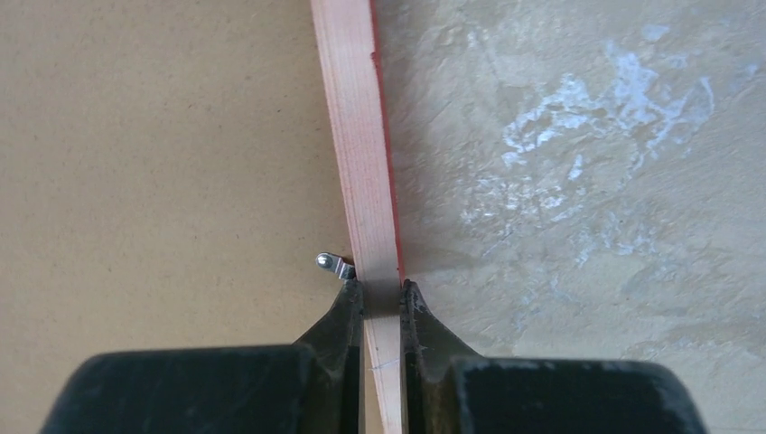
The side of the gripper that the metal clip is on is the left.
